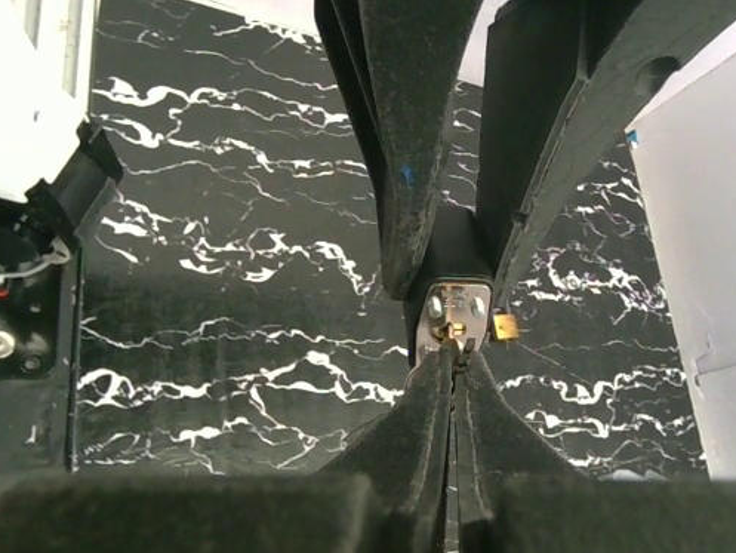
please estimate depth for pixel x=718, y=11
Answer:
0.093 meters
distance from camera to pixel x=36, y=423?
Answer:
0.474 meters
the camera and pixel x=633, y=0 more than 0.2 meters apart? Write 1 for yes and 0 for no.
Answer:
0
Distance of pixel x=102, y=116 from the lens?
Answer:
0.569 meters
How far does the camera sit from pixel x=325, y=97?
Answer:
0.683 meters
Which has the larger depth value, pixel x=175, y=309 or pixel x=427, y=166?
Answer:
pixel x=175, y=309
